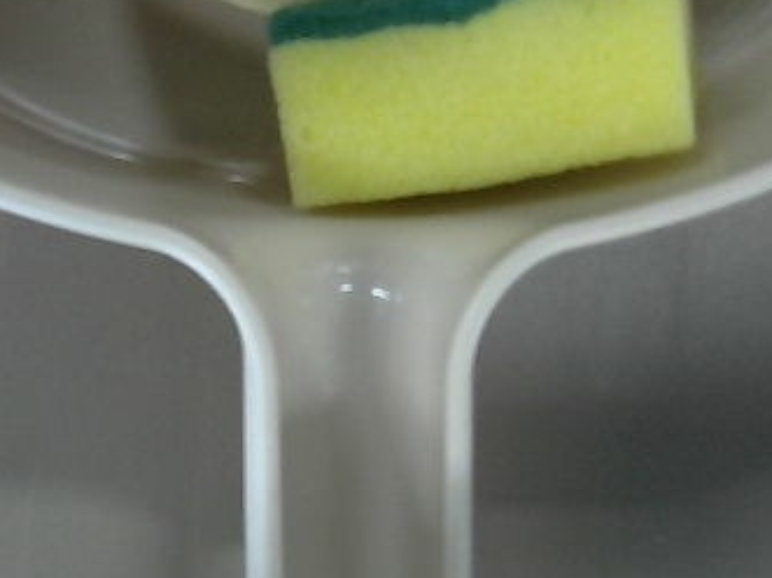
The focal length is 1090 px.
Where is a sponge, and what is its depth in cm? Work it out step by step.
Pixel: (525, 61)
Endpoints: (279, 104), (690, 27)
Size in the image = √((690 − 279)² + (104 − 27)²) = 418 px
Actual size ≈ 5.6 cm
Distance from the camera = focal length × actual size / size in the image = 1090 × 5.6 / 418 = 14.6 cm
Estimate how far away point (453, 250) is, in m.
0.14
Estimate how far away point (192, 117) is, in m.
0.19
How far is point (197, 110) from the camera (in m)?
0.19
